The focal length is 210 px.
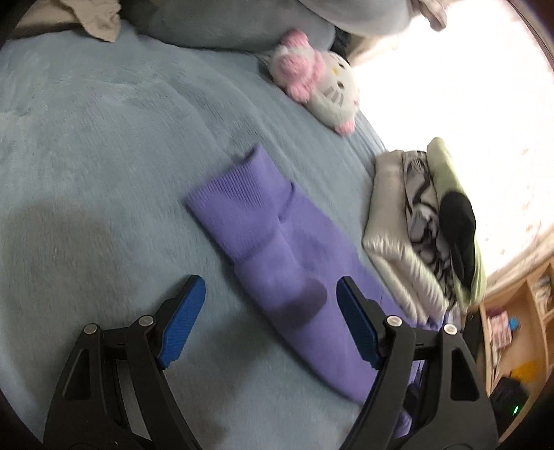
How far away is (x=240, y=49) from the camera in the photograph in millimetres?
305

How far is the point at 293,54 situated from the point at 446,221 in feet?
1.30

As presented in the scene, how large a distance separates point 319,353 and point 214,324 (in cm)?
9.0

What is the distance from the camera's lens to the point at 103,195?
3.76 inches

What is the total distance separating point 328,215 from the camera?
25.1 cm

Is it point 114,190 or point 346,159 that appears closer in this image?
point 114,190

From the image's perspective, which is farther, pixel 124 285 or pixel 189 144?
pixel 189 144

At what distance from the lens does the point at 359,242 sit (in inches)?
11.15

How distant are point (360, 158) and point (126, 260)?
496mm

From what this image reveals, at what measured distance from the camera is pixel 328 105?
37.2 centimetres

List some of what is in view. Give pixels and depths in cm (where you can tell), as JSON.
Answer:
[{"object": "blue bed blanket", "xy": [86, 138]}, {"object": "purple hoodie", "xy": [311, 311], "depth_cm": 15.3}]

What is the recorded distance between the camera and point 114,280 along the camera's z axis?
85 mm

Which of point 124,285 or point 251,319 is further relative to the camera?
point 251,319

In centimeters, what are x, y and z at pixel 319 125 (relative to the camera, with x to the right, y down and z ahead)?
(8.2, -18.3, 37.2)

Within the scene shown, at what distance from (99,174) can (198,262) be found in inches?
3.46

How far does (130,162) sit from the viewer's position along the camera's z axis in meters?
0.12

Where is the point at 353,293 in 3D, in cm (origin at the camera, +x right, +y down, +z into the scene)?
(4.1, 3.8, 10.3)

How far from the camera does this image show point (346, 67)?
345 millimetres
